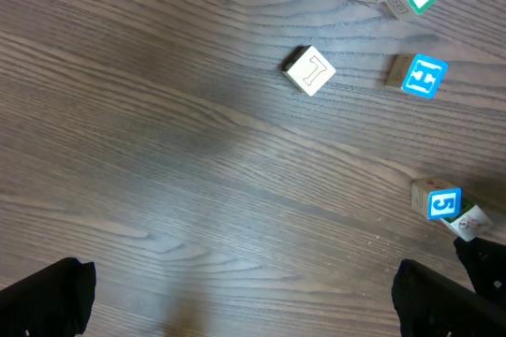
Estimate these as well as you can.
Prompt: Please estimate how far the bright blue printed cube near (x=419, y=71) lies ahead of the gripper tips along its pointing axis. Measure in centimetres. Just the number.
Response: 19.1

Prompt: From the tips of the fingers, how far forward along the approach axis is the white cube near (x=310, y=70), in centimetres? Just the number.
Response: 19.3

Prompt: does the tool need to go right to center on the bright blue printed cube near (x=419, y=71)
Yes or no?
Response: Yes.

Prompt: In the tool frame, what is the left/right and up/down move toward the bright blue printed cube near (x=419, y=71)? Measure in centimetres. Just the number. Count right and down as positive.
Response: (15.7, -3.5)

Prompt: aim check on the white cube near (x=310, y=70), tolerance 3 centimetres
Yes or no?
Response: No.

